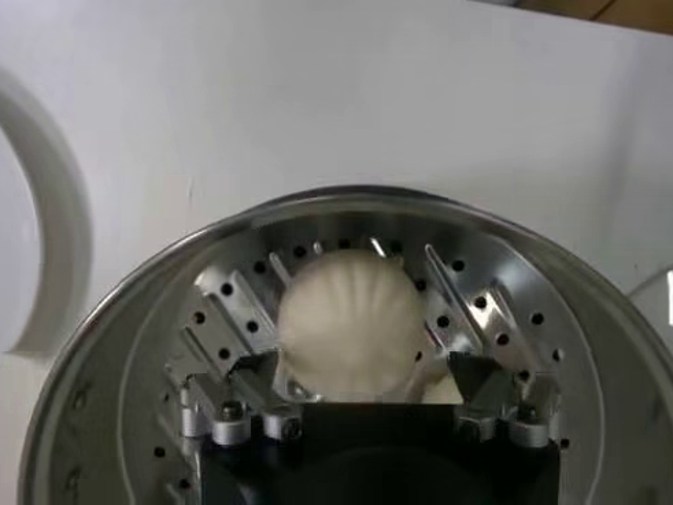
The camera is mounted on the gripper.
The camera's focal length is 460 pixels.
Need depth of the baozi at <350, 328> from the camera. Give it in cm. A rough figure will do.

21 centimetres

Need depth of the spot at <558, 232> from the camera. Give it in cm. A rough figure will do.

38 centimetres

Need depth of the spot at <103, 269> from the camera. Give it in cm. A rough figure will do.

40 centimetres

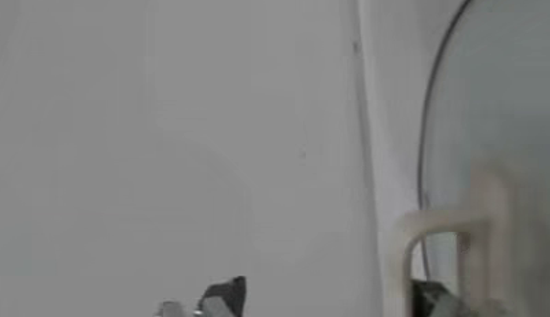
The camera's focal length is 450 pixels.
Need depth of the spot at <166, 291> from the camera. Give it in cm. A rough figure will do.

52 centimetres

Need depth of the spot at <22, 272> from the camera. Give it in cm. A rough figure will do.

51 centimetres

Need depth of the spot at <141, 36> from the camera. Give it in cm. A rough figure will do.

48 centimetres

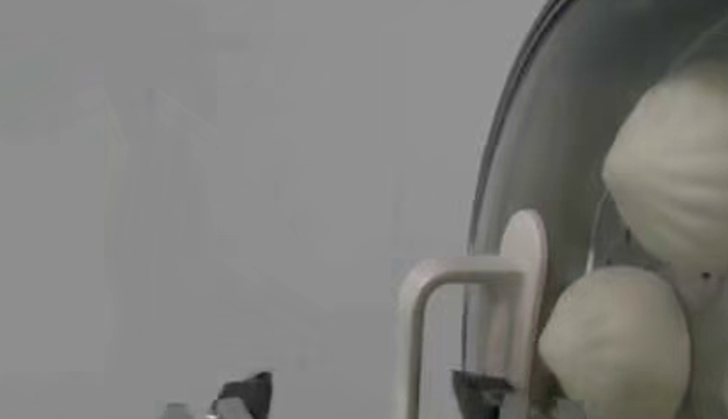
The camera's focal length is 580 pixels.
Need depth of the cream bar handle at <472, 266> from the camera. Give it in cm. A rough figure will do.

20 centimetres

Need depth of the spot at <260, 312> from the camera. Give it in cm. A rough figure will do.

50 centimetres

Need depth of the spot at <525, 140> from the camera. Give it in cm. A rough figure will do.

30 centimetres

